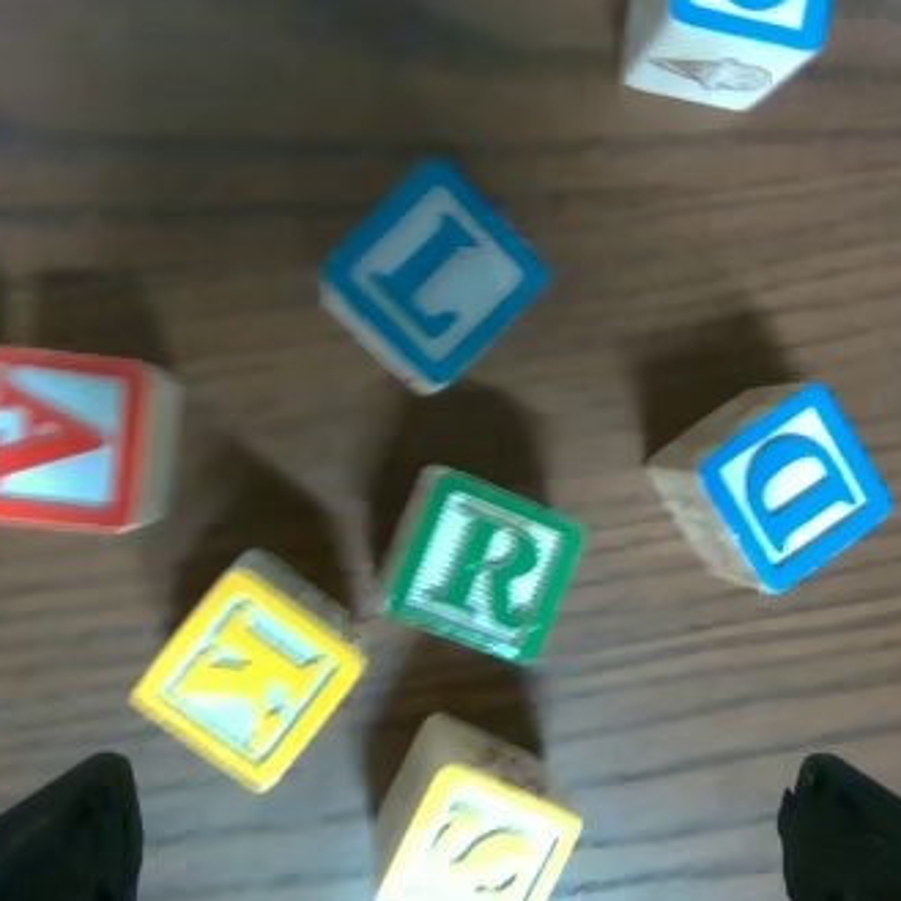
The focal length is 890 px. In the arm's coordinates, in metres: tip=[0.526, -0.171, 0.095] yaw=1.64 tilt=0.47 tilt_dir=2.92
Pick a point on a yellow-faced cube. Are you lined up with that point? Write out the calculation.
Yellow-faced cube: pixel (250, 677)
Spot straight below the gripper: (385, 643)
Gap right in the image: about -0.025 m
Gap up in the image: about 0.000 m
Image right, in the arm's axes = (cos(yaw), sin(yaw)) = (cos(1.64), sin(1.64)) = (-0.069, 0.998)
Image up, in the arm's axes = (-sin(yaw), cos(yaw)) = (-0.998, -0.069)
Move = gap right * image right + gap up * image up = -0.025 * (-0.069, 0.998) + 0.000 * (-0.998, -0.069) = (0.002, -0.025) m
New position = tip + move = (0.526, -0.171) + (0.002, -0.025) = (0.528, -0.196) m
Distance to move = sqrt(0.002^2 + (-0.025)^2) = 0.025 m
Lined up (within 0.02 m)? 0.025 >= 0.02, so no
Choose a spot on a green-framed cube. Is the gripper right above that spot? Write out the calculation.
Green-framed cube: pixel (483, 560)
Spot straight below the gripper: (385, 643)
Gap right in the image: about 0.015 m
Gap up in the image: about 0.020 m
Image right, in the arm's axes = (cos(yaw), sin(yaw)) = (cos(1.64), sin(1.64)) = (-0.069, 0.998)
Image up, in the arm's axes = (-sin(yaw), cos(yaw)) = (-0.998, -0.069)
Move = gap right * image right + gap up * image up = 0.015 * (-0.069, 0.998) + 0.020 * (-0.998, -0.069) = (-0.021, 0.014) m
New position = tip + move = (0.526, -0.171) + (-0.021, 0.014) = (0.505, -0.157) m
Distance to move = sqrt((-0.021)^2 + 0.014^2) = 0.025 m
Lined up (within 0.02 m)? 0.025 >= 0.02, so no
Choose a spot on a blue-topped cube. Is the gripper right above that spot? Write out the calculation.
Blue-topped cube: pixel (434, 275)
Spot straight below the gripper: (385, 643)
Gap right in the image: about 0.006 m
Gap up in the image: about 0.071 m
Image right, in the arm's axes = (cos(yaw), sin(yaw)) = (cos(1.64), sin(1.64)) = (-0.069, 0.998)
Image up, in the arm's axes = (-sin(yaw), cos(yaw)) = (-0.998, -0.069)
Move = gap right * image right + gap up * image up = 0.006 * (-0.069, 0.998) + 0.071 * (-0.998, -0.069) = (-0.071, 0.001) m
New position = tip + move = (0.526, -0.171) + (-0.071, 0.001) = (0.455, -0.170) m
Distance to move = sqrt((-0.071)^2 + 0.001^2) = 0.071 m
Lined up (within 0.02 m)? 0.071 >= 0.02, so no
